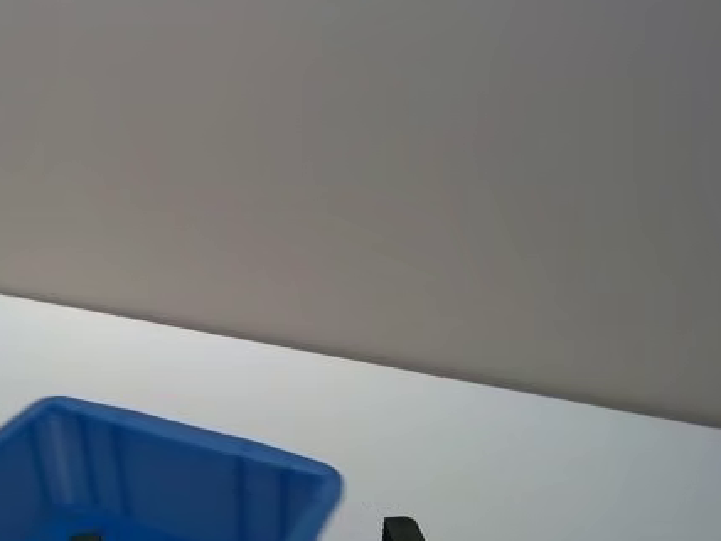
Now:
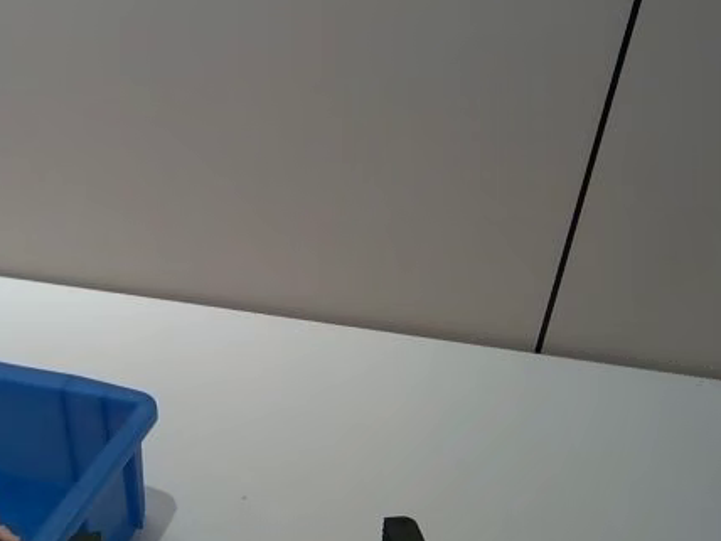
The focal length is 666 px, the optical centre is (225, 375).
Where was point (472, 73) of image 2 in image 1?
[684, 126]
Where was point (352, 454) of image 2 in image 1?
[536, 538]
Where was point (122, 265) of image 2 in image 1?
[270, 314]
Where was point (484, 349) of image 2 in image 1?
[675, 424]
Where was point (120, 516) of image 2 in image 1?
out of view
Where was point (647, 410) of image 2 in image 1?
out of view
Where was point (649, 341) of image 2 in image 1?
out of view
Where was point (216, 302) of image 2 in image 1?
[367, 357]
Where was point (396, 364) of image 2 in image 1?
[574, 437]
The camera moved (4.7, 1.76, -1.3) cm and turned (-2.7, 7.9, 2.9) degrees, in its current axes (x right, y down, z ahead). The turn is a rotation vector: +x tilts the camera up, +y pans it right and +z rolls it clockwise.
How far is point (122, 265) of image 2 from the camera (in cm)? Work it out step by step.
Same point in image 1: (270, 314)
Lens distortion: small
With the camera's turn undone = (270, 314) rotated by (2.7, -7.9, -2.9) degrees = (174, 282)
Shift in x = 174 - 122 = 52 px
Pixels from centre = 174 - 225 = -51 px
Depth = (focal length * move right - pixels from centre * move ahead) / shift = (666 * 4.7 - (-51) * (-1.3)) / 52 = (3130.2 - 66.3) / 52 = 3063.9 / 52 = 58.9 cm
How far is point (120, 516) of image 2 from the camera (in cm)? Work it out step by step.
Same point in image 1: out of view, so can't triangulate
Depth by eye: about 32.7 cm
